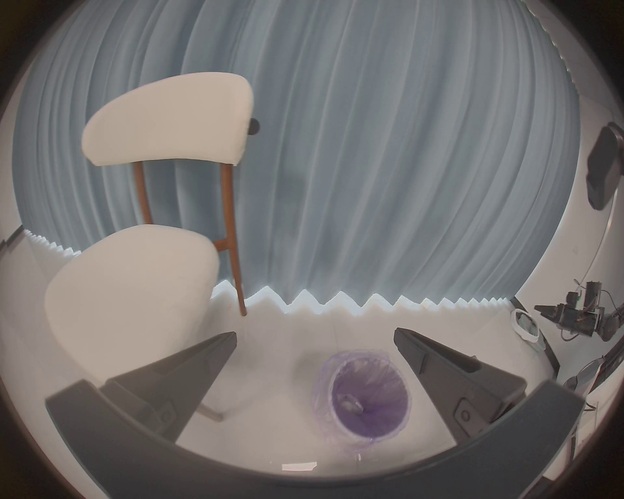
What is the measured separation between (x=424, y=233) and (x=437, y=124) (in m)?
0.45

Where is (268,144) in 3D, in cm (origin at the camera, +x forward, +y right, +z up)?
(44.7, -13.5, 31.9)

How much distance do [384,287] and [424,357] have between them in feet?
2.99

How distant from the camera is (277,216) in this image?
606 millimetres

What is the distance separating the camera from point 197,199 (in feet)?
1.55

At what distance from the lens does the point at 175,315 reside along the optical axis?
18.9 centimetres

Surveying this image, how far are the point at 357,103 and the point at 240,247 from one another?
60.0cm

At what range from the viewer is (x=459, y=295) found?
937mm

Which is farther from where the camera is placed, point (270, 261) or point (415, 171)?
point (270, 261)

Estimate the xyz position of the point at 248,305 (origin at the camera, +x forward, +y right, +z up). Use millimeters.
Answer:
(728, -297, -255)

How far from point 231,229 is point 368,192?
413 millimetres

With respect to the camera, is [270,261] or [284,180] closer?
[284,180]

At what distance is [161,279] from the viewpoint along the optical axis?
22.4 centimetres

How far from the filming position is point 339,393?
0.40 metres

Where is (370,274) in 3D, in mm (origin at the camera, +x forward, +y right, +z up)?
(739, 264, -108)

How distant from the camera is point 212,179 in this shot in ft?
1.57

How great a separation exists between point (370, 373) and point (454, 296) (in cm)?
103.3

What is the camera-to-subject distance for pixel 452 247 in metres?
0.70

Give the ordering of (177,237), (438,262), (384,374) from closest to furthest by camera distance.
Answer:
(177,237), (384,374), (438,262)

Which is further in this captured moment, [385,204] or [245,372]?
[385,204]

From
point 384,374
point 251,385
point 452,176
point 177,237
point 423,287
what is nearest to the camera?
point 177,237

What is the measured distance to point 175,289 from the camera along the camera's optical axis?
223 millimetres

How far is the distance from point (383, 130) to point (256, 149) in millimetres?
363
